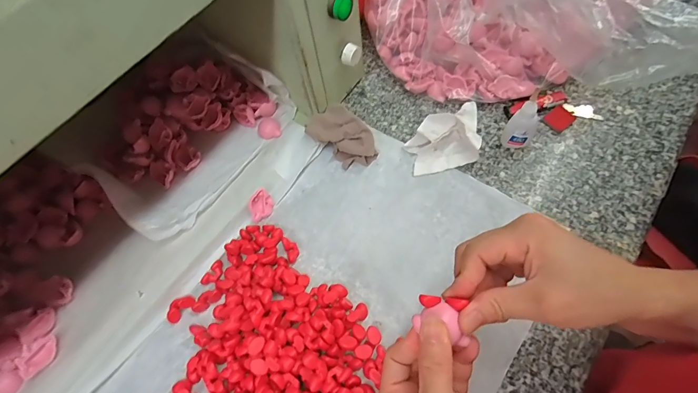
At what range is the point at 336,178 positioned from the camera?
0.46m

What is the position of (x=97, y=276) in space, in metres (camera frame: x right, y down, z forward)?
(-0.274, 0.087, 0.404)

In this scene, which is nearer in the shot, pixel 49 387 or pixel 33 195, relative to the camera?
pixel 49 387

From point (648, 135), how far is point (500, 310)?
0.37 meters

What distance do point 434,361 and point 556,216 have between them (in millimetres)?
273

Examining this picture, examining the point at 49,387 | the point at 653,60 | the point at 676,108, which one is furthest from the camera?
the point at 676,108

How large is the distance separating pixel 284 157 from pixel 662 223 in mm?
602

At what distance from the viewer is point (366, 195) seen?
1.450 ft

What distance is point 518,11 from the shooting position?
1.518 feet

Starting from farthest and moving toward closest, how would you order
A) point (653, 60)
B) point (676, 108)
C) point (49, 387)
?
1. point (676, 108)
2. point (653, 60)
3. point (49, 387)

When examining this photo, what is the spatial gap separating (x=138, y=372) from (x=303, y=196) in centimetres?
24.9

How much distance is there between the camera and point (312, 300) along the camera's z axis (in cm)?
38.1

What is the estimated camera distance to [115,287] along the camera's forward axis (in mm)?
395

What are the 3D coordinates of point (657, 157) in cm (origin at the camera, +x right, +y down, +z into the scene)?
(35.8, -4.6, 43.2)

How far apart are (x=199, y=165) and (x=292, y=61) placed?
174 mm

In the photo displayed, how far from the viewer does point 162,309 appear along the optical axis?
39.2 centimetres

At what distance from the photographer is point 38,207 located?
0.43 metres

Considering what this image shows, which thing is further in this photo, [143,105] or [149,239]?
[143,105]

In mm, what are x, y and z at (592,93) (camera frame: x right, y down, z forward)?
(318, -134, 483)

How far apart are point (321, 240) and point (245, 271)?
89 millimetres

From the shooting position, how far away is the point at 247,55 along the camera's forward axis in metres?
0.47

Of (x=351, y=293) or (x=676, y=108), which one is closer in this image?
(x=351, y=293)

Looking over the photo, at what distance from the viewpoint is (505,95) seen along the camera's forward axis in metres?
0.48
